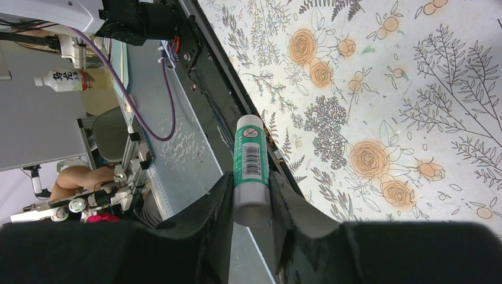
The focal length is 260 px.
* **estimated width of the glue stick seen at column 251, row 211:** 0.7 inches
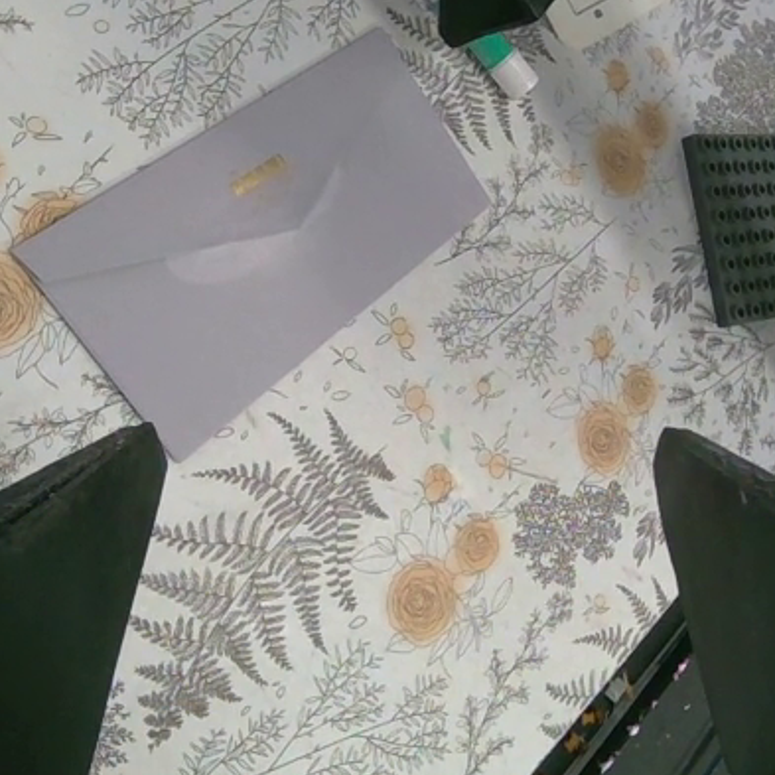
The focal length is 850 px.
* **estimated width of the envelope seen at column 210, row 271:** 4.3 inches
